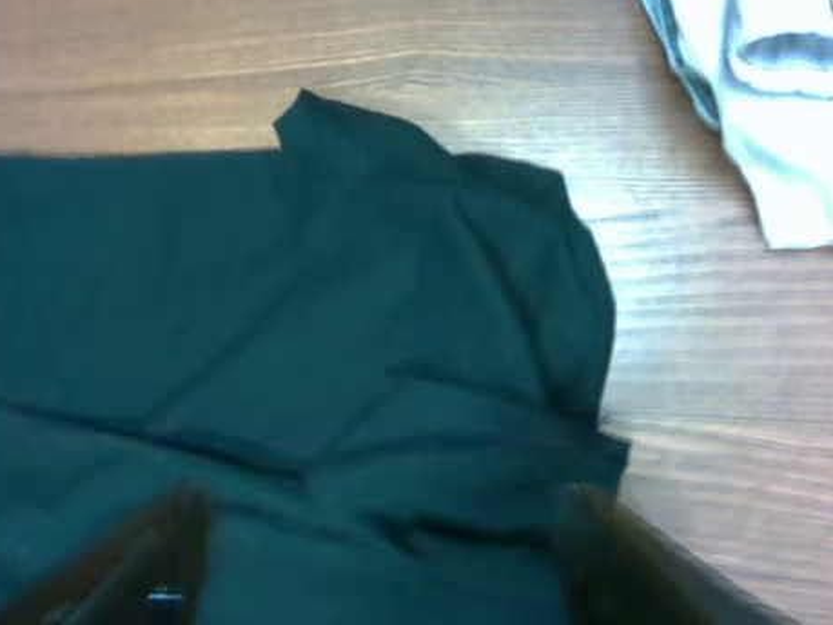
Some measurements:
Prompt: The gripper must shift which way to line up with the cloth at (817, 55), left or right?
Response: right

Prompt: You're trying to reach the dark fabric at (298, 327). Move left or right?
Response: left

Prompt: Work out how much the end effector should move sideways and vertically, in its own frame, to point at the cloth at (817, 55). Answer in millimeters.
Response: right 183 mm, then up 61 mm

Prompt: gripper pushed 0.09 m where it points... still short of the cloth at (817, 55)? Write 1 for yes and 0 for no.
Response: 1

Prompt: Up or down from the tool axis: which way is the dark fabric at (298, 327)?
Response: down

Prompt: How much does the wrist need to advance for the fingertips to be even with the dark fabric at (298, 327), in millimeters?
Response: 263 mm

